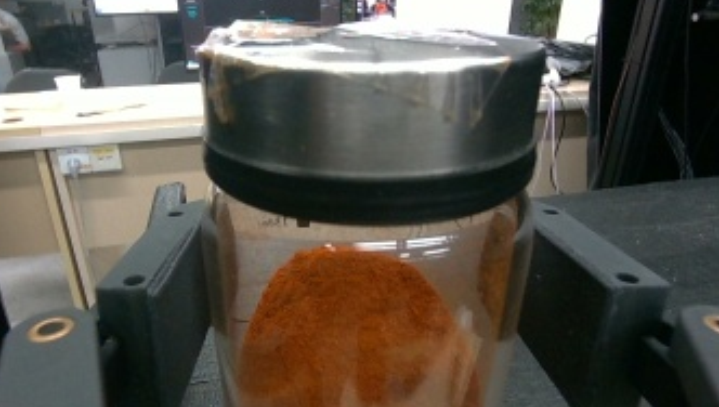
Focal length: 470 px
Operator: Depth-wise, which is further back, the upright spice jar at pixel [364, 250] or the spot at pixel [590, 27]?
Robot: The spot at pixel [590, 27].
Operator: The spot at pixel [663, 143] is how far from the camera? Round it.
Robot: 129 cm.
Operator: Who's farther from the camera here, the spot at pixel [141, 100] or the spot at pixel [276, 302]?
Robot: The spot at pixel [141, 100].
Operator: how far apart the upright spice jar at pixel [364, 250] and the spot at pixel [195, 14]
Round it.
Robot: 182 cm.
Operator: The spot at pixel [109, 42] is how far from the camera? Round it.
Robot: 356 cm.
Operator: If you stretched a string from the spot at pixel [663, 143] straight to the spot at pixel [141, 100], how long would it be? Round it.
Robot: 156 cm.
